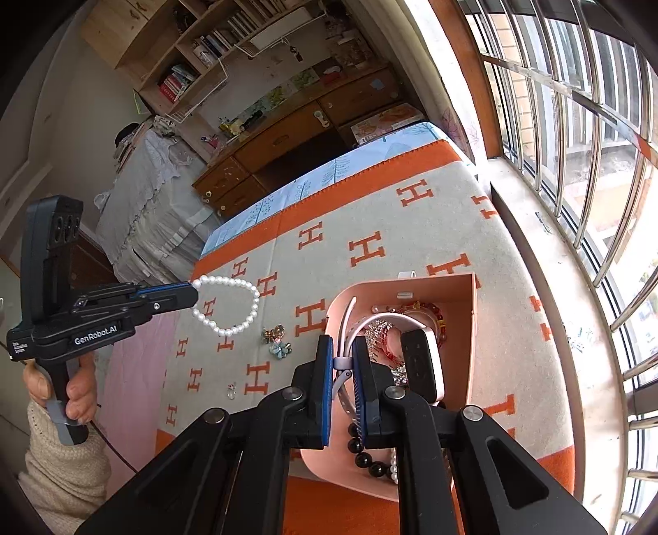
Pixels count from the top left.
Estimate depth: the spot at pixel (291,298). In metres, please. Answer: 0.350
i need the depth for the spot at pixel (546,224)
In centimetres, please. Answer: 53.1
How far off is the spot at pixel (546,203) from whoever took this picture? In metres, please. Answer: 0.535
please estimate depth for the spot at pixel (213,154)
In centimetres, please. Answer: 131.7
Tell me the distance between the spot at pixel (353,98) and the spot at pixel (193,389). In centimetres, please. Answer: 112.7
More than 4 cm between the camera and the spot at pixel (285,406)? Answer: Yes.
